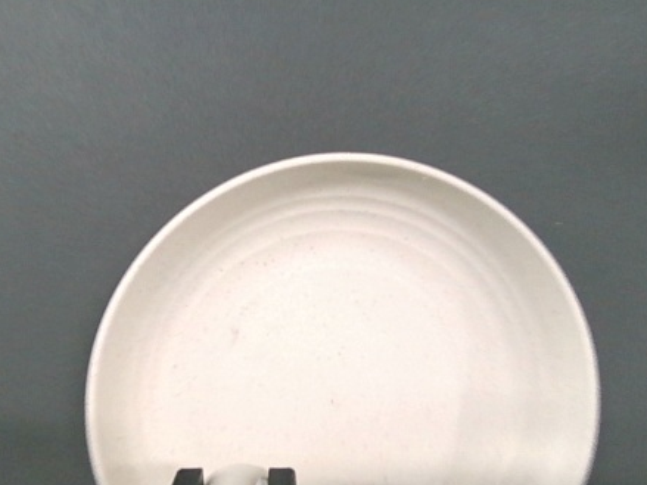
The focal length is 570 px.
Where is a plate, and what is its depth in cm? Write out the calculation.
Pixel: (345, 319)
Endpoints: (105, 315), (597, 401)
Apparent size = √((597 − 105)² + (401 − 315)²) = 499 px
Actual size ≈ 19.4 cm
Depth = focal length × actual size ÷ apparent size = 570 × 19.4 ÷ 499 = 22.2 cm
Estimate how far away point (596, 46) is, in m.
0.234
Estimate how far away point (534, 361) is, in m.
0.230
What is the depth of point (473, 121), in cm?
23.7
